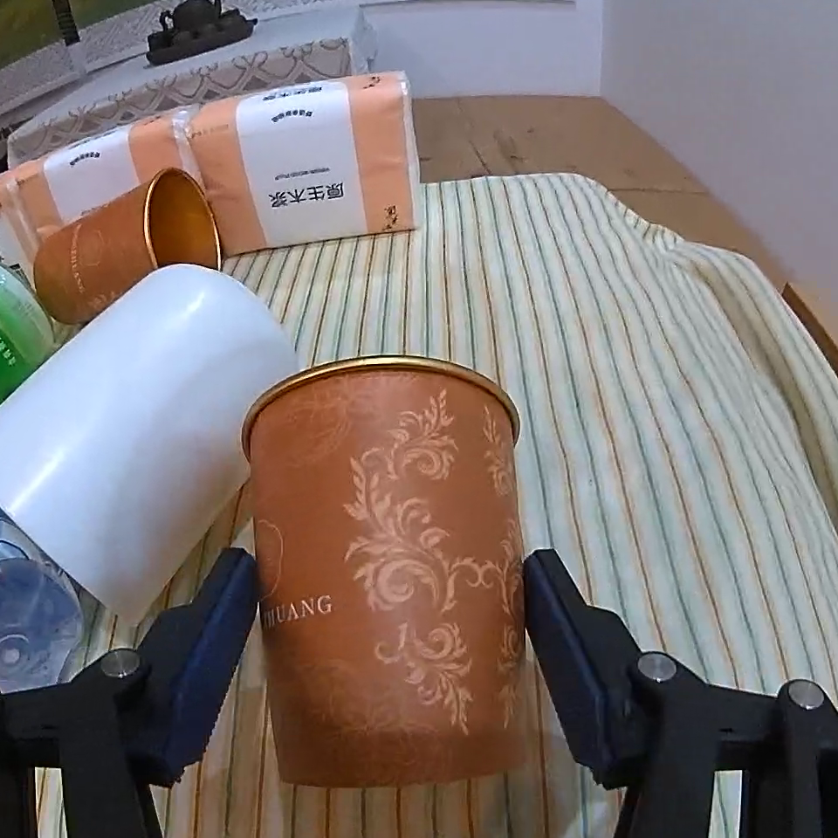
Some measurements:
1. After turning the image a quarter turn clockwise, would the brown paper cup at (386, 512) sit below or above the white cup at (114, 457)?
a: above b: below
b
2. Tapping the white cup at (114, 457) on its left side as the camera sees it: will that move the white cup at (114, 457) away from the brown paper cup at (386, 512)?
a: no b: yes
a
